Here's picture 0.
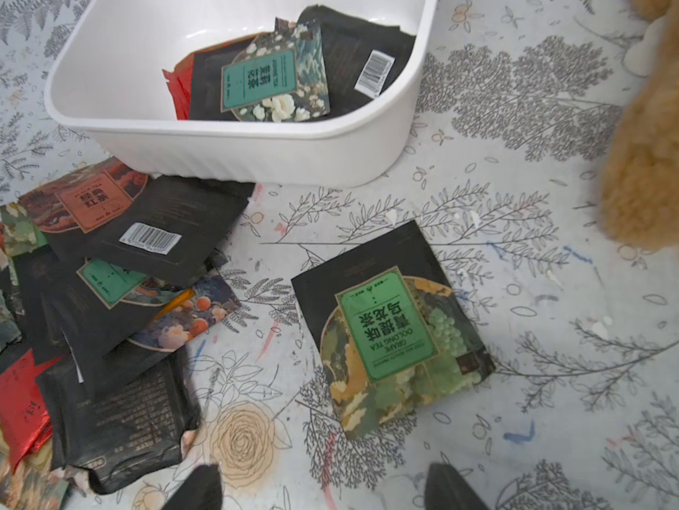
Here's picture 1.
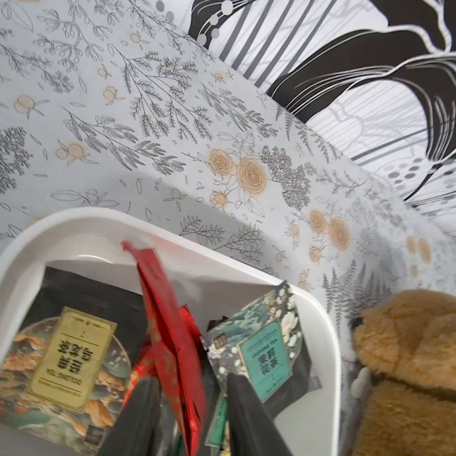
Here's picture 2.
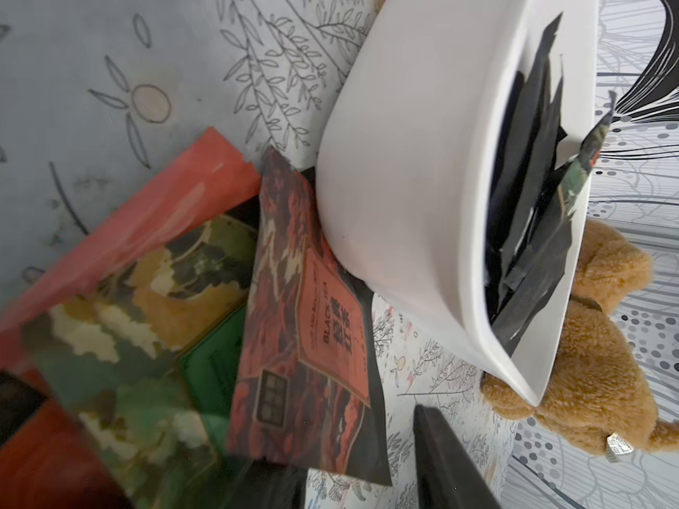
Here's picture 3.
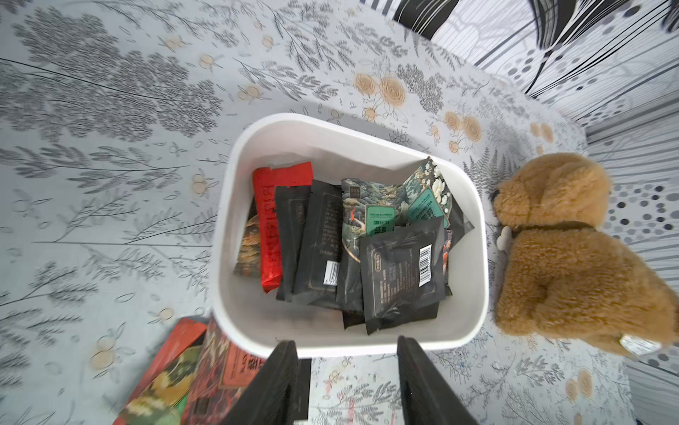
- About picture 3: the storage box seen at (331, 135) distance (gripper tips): 15.8 centimetres
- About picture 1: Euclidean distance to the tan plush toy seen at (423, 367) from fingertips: 29.3 centimetres
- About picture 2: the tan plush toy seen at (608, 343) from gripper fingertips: 36.6 centimetres
